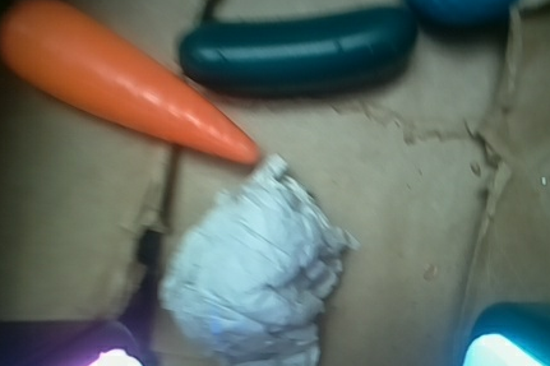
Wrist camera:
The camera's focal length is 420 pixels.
To centre the orange carrot in view, should the wrist camera pan left or right? left
Trading the positions of the dark green cucumber and the orange carrot, which of them, the orange carrot or the dark green cucumber, moves to the left? the dark green cucumber
